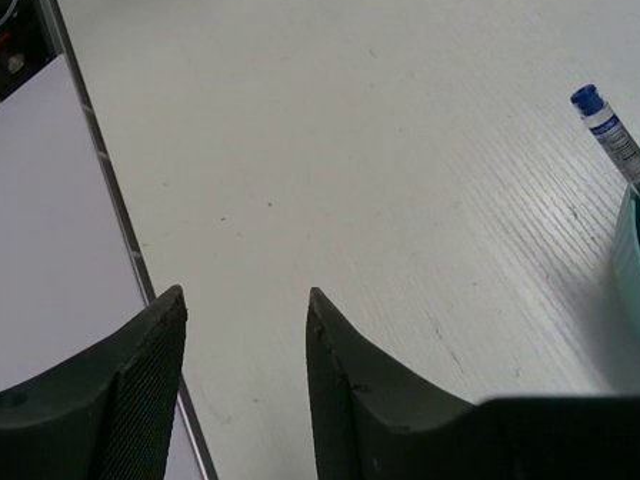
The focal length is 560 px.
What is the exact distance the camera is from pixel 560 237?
0.994ft

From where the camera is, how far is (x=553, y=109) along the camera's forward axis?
32.3 centimetres

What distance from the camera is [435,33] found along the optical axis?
1.186 feet

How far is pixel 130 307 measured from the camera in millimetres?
382

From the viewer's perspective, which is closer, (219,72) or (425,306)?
(425,306)

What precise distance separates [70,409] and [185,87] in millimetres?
387

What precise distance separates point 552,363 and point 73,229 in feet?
1.121

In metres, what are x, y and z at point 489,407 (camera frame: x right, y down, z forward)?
(0.011, 0.011, 0.036)

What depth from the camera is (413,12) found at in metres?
0.371

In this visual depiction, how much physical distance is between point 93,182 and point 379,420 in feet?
1.347

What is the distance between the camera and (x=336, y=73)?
379mm

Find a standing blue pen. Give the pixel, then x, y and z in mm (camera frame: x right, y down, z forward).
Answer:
(636, 175), at (108, -22, 200)

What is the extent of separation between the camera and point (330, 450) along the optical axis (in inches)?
3.59

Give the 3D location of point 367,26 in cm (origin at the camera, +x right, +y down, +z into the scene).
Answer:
(3.2, -14.4, 38.0)

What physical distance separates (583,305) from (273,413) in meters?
0.178

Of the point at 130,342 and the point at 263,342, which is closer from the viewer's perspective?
the point at 130,342

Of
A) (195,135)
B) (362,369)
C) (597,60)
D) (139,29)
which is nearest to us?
(362,369)

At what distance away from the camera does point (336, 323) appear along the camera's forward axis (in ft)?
0.390
